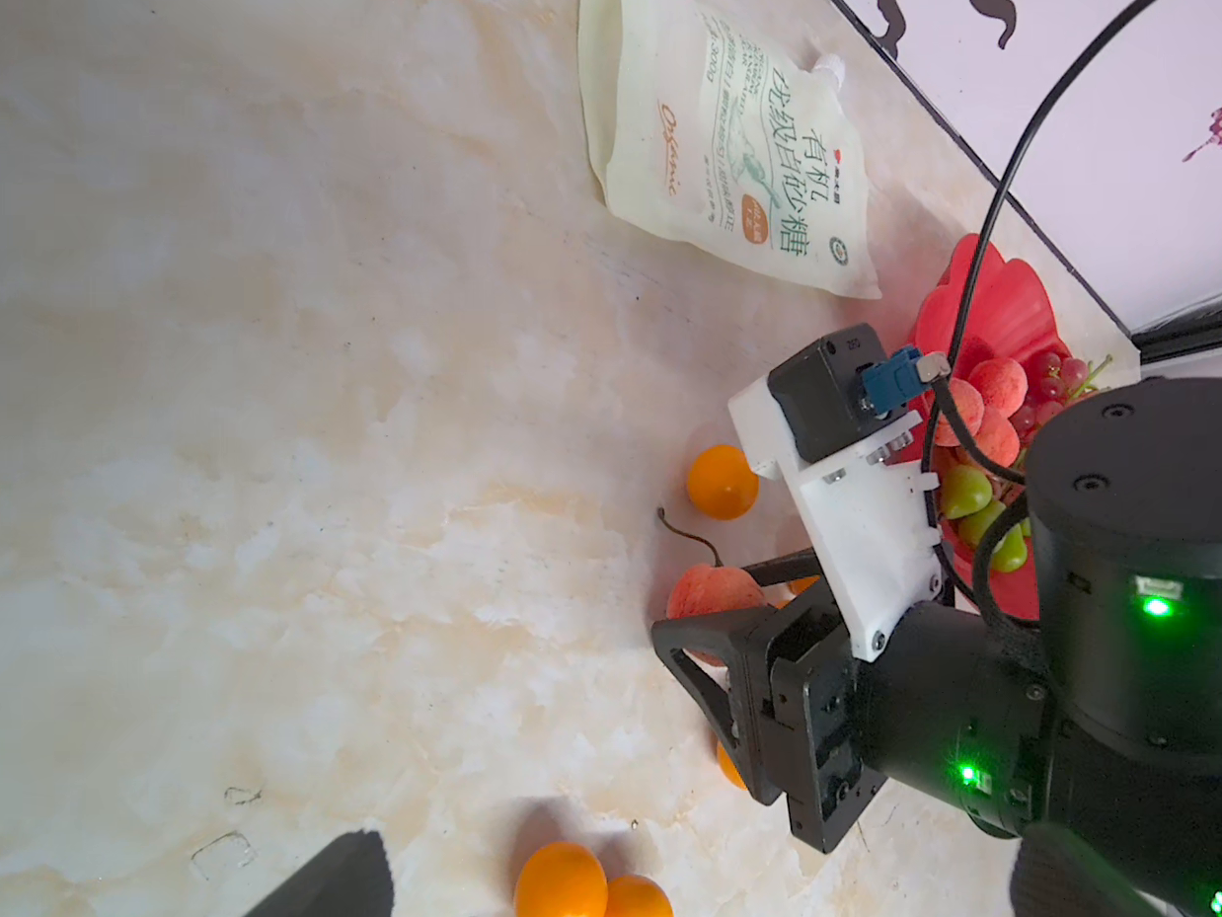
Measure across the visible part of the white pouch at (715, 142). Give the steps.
Real size ≈ 21.1 cm
Edges: (578, 35), (872, 265)
Size in pixels = √((872 - 578)² + (265 - 35)²) = 373 px
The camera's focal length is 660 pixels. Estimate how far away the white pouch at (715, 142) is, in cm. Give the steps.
Distance = focal length · real size / size in pixels = 660 · 21.1 / 373 = 37.3 cm
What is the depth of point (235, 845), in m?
0.190
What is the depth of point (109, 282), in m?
0.185
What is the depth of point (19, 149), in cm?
17.5
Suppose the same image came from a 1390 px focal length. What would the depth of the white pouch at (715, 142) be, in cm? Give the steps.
Distance = focal length · real size / size in pixels = 1390 · 21.1 / 373 = 78.6 cm
